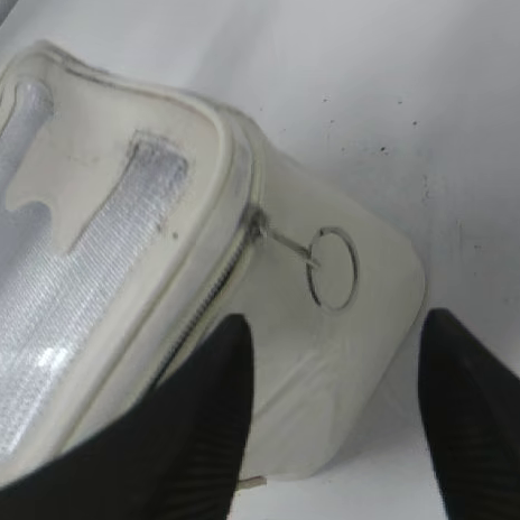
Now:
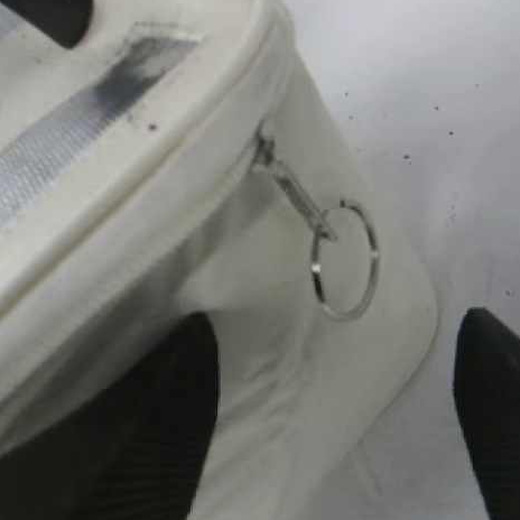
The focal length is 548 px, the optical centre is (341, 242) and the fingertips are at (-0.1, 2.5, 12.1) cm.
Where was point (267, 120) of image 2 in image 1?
[248, 209]
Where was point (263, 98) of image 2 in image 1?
[238, 202]
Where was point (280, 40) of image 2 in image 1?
[242, 160]
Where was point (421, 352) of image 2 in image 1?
[417, 306]
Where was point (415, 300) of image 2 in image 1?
[405, 271]
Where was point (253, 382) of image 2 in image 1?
[287, 374]
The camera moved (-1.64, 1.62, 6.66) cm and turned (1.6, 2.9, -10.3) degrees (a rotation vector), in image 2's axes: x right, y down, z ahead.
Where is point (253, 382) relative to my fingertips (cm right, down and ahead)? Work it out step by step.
In image 1: (287, 374)
Lens distortion: small, but the shift is too small to rely on once the turn is undone
Estimated depth ≈ 14.1 cm
Right of the camera = (x - centre x) · depth / focal length = (253 - 341) · 14.1 / 548 = -2.3 cm
Down from the camera = (y - centre y) · depth / focal length = (382 - 242) · 14.1 / 548 = 3.6 cm
From the fingertips = (right, down, depth) - fingertips = (-2.3, 3.6, 14.1) - (-0.1, 2.5, 12.1) = (-2.2, 1.1, 2.0) cm
Between the fingers? maybe
